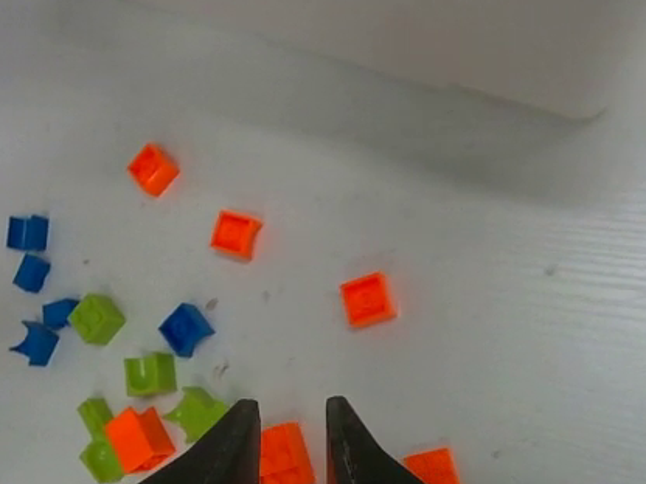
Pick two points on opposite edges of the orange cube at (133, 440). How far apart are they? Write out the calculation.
Physical size ≈ 2.1 cm
Edges: (115, 450), (164, 425)
Size in the image = sqrt((164 - 115)^2 + (450 - 425)^2) = 55 px
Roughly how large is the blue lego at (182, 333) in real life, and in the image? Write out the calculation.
Physical size ≈ 1.8 cm
Edges: (171, 345), (201, 315)
Size in the image = sqrt((201 - 171)^2 + (345 - 315)^2) = 42 px
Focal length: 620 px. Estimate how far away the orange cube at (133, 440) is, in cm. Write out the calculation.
Depth = focal length * physical size / size in the image = 620 * 2.1 / 55 = 23.7 cm
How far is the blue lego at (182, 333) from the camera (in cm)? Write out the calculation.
Depth = focal length * physical size / size in the image = 620 * 1.8 / 42 = 26.6 cm
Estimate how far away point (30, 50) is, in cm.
30.4
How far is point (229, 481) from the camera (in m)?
0.112
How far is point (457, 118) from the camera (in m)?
0.220
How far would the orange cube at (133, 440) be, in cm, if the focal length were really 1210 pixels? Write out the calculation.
Depth = focal length * physical size / size in the image = 1210 * 2.1 / 55 = 46.2 cm
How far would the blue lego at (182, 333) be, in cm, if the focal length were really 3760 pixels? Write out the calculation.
Depth = focal length * physical size / size in the image = 3760 * 1.8 / 42 = 161.1 cm
